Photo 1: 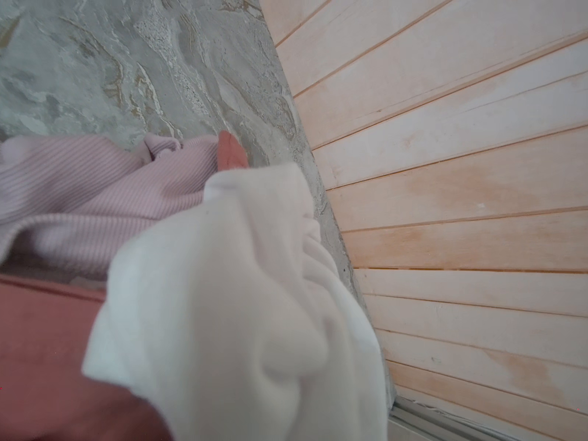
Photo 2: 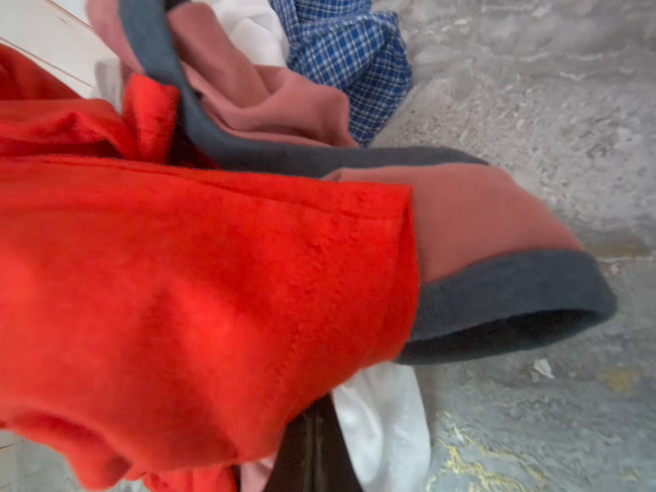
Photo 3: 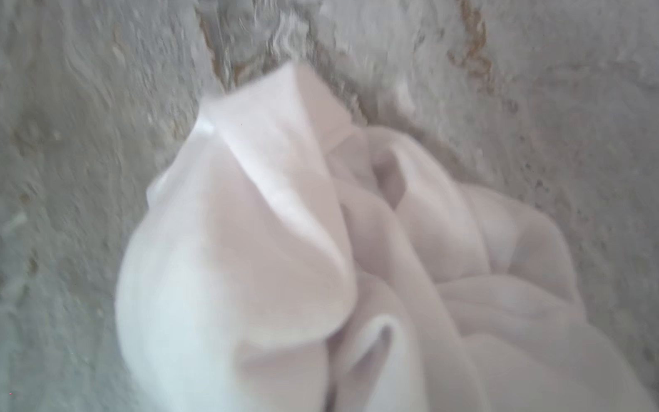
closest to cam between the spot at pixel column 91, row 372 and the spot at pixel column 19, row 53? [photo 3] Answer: spot at pixel column 91, row 372
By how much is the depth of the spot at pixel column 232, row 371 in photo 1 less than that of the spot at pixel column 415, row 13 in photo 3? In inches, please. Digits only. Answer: 3.1
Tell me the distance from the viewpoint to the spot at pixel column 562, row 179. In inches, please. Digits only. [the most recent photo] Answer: 5.0
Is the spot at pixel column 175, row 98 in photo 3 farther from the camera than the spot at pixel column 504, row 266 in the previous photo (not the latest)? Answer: yep
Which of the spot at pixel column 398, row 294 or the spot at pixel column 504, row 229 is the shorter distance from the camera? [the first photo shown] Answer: spot at pixel column 504, row 229
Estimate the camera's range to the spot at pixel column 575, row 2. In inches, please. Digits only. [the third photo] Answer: 5.6
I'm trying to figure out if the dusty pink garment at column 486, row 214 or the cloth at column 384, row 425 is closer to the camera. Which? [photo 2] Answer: dusty pink garment
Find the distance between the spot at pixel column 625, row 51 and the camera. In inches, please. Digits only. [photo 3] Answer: 5.4
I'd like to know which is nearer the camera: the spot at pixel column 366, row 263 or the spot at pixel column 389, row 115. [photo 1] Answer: spot at pixel column 389, row 115
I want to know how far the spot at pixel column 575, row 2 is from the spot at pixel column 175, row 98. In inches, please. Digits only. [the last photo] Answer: 7.7
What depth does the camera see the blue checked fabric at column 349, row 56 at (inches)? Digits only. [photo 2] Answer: 5.7
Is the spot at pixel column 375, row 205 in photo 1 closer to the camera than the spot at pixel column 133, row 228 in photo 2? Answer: nope
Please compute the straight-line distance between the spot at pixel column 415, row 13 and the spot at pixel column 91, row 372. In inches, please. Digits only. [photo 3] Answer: 8.4
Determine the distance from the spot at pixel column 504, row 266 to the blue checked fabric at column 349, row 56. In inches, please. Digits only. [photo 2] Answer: 4.9
